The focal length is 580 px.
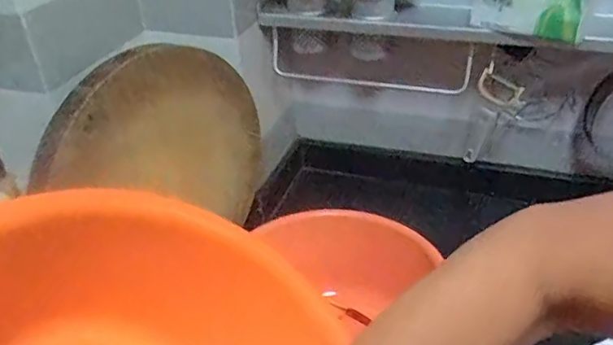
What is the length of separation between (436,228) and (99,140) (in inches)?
28.07

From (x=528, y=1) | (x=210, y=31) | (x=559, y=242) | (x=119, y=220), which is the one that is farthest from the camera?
(x=210, y=31)

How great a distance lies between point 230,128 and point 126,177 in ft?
0.689

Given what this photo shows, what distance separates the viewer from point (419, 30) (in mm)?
848

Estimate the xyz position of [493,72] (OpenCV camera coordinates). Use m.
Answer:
(0.271, -0.144, 0.835)

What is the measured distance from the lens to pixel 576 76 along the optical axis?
843 mm

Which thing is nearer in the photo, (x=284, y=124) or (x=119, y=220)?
(x=119, y=220)

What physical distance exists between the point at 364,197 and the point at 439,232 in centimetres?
16.5

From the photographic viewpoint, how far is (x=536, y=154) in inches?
40.28

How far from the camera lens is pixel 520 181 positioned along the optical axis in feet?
3.413

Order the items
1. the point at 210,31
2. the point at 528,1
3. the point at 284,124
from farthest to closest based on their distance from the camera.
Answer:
the point at 284,124, the point at 210,31, the point at 528,1

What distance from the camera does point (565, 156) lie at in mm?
997

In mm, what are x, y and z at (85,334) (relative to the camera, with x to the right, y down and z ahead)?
(-169, 123, 442)

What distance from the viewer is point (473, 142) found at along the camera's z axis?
1.071 meters

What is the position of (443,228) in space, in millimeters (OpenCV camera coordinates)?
(271, 110, 1146)

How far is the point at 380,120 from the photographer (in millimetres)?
1095

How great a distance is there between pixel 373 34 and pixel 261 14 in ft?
0.586

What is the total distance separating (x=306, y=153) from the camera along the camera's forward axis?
1092 mm

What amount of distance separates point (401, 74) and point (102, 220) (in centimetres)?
63.2

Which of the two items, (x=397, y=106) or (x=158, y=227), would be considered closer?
(x=158, y=227)

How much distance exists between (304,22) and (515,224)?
0.630 m

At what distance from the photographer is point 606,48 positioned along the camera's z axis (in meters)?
0.780
